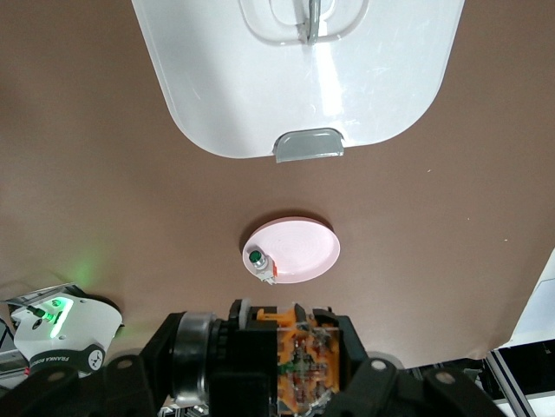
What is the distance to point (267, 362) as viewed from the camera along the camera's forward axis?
12.1 cm

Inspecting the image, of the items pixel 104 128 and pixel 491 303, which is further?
pixel 491 303

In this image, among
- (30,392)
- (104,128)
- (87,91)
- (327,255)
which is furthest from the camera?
(327,255)

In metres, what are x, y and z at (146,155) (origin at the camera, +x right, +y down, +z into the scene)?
(-0.192, -0.081, 0.481)

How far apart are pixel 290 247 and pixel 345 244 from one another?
110 millimetres

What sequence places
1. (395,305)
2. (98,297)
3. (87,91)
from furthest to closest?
(395,305), (98,297), (87,91)

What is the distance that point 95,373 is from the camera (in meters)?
0.114

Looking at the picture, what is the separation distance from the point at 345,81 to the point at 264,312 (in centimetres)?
20.8

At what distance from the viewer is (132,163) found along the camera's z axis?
487mm

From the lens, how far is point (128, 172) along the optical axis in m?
0.498

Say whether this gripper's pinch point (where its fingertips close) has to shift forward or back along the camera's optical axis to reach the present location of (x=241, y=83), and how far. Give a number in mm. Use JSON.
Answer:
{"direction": "forward", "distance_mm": 103}

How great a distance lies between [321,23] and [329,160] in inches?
10.90

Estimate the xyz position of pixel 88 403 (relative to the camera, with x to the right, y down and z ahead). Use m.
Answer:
(-0.058, 0.058, 0.102)

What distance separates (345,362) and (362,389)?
0.029 meters

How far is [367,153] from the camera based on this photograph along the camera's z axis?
20.02 inches

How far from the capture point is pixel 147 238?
59.6 centimetres

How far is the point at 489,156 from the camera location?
0.534 m

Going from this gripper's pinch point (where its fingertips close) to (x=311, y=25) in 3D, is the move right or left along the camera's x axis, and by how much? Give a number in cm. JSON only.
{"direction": "right", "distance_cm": 3.3}

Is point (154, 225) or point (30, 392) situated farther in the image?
point (154, 225)

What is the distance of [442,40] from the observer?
25.8 cm

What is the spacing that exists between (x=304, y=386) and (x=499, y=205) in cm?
63.4

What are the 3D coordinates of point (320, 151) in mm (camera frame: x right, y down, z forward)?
(37, -56, 309)

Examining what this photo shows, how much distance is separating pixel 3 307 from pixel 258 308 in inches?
32.09

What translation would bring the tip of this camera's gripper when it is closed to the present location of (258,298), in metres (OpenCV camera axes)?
(-0.038, 0.130, 0.589)

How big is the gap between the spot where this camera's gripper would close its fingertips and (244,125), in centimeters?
19.0

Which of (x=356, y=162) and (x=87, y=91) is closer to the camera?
(x=87, y=91)

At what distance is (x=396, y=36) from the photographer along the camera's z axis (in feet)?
0.832
